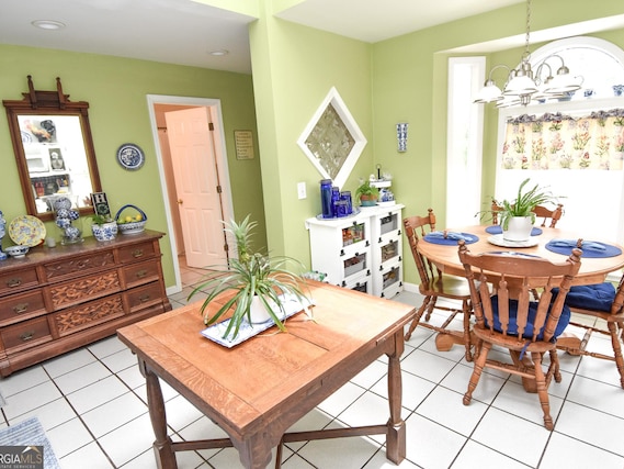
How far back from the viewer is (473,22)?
9.61 feet

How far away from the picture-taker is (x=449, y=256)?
228cm

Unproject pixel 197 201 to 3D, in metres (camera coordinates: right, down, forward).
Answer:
(-1.46, -0.42, 4.76)

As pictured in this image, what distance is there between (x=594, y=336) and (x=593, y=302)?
79cm

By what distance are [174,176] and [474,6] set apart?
390 cm

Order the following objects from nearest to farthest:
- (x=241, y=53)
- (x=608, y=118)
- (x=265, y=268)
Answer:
(x=265, y=268), (x=608, y=118), (x=241, y=53)

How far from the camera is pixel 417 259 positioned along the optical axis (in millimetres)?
2635

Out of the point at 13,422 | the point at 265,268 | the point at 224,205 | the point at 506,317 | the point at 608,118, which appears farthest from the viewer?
the point at 224,205

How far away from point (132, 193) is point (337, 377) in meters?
3.18

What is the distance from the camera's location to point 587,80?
9.45 feet

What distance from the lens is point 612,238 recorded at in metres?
2.96

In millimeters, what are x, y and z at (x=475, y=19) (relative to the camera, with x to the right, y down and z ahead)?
(1319, -1732, 2912)

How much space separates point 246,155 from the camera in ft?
15.2

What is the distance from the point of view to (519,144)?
3.29m

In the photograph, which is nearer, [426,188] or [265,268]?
[265,268]

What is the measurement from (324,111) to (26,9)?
2.09 meters

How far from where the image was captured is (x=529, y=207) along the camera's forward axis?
2.22 metres

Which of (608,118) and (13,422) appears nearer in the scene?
(13,422)

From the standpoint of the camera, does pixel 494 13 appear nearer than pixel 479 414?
No

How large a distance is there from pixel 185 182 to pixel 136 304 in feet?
6.58

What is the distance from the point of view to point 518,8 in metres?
2.72

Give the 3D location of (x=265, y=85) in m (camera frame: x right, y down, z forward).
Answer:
(-0.34, -1.12, 2.77)

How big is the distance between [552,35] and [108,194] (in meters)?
4.08
